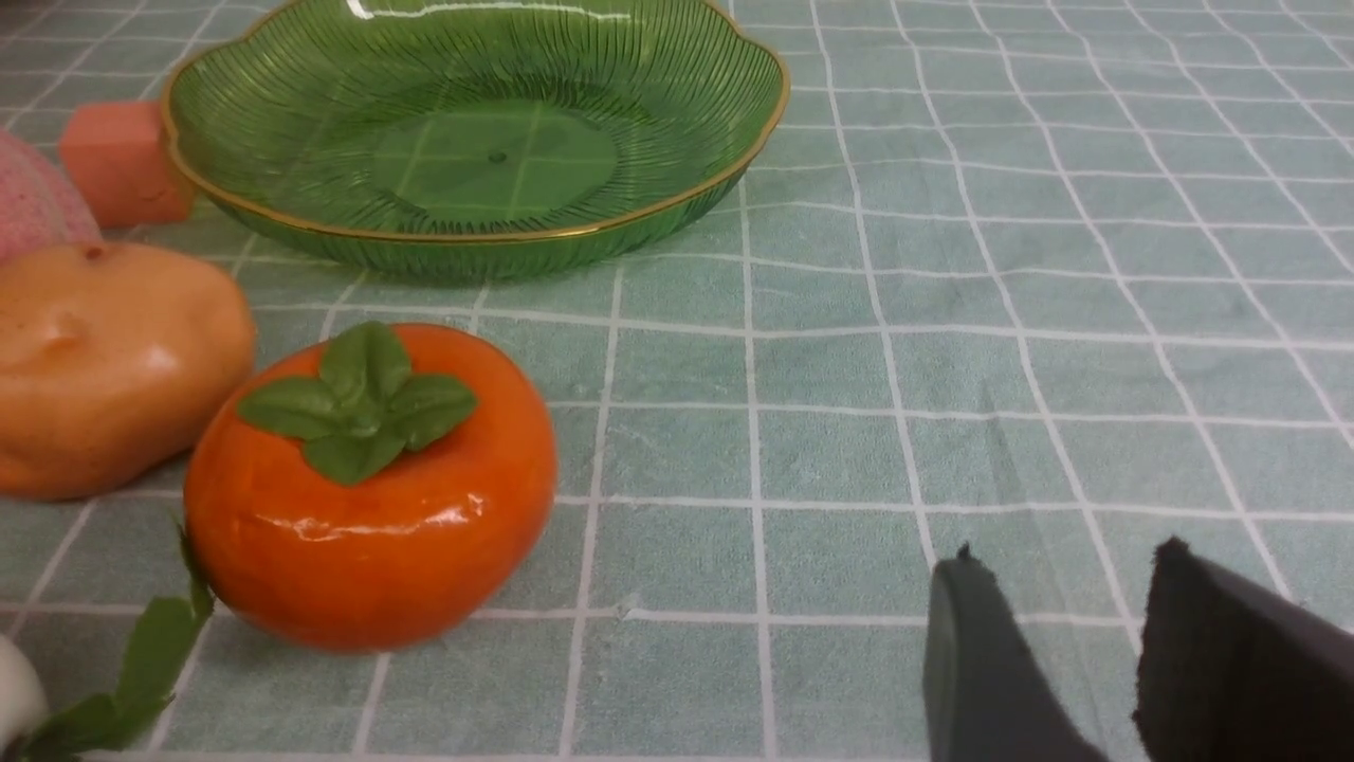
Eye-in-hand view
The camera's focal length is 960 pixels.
**To blur out the part of the green plate at column 439, row 139 for privacy, which half of the image should I blur, right or left?**
left

**If the camera had to face the green plate at column 439, row 139 squarely, which way would it rotate, left or right?**
left

**If the image were cropped to keep only x >= width / 2, would the persimmon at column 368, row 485 be cut out?**
yes

